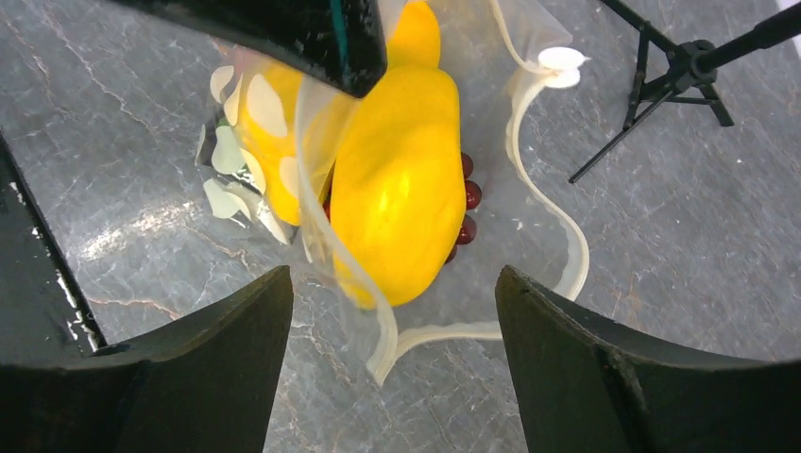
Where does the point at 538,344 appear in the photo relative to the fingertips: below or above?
below
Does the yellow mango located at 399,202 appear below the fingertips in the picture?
no
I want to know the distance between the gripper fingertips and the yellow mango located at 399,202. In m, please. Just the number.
0.033
